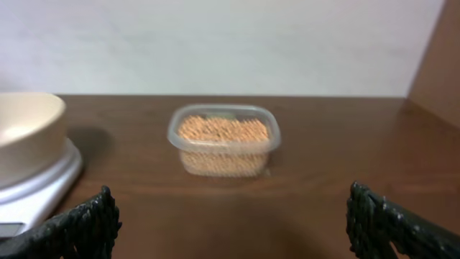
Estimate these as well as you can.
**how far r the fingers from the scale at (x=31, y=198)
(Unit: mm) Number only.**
303

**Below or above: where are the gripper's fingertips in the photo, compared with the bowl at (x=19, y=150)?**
below

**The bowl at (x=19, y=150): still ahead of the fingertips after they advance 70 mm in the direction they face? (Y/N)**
Y

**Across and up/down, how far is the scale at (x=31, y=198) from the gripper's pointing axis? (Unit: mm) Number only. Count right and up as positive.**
-237, -121

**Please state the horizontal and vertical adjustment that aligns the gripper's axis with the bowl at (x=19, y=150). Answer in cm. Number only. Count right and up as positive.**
-22.4, -5.3

